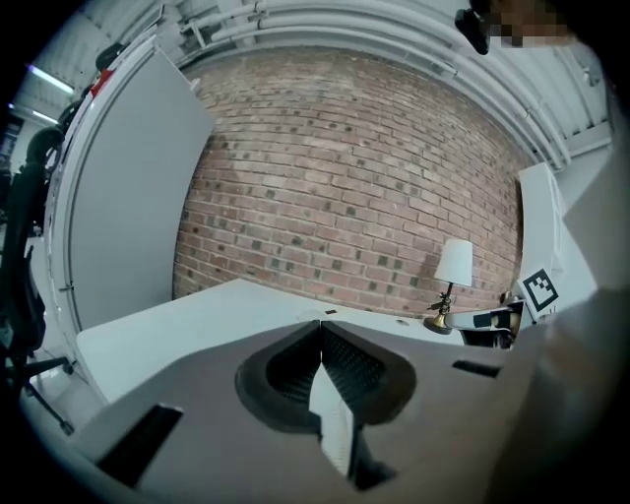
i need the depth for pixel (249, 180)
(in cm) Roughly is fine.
approx. 62 cm
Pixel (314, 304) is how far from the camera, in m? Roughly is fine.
approx. 0.56 m
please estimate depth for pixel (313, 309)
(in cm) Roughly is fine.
approx. 52 cm
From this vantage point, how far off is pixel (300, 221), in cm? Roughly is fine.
approx. 61 cm
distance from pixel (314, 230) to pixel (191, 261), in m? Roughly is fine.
approx. 0.65 m
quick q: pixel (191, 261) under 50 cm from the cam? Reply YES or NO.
NO
